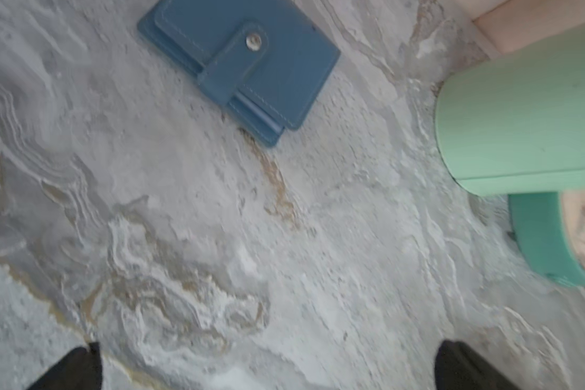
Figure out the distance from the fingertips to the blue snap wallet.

16.6 centimeters.

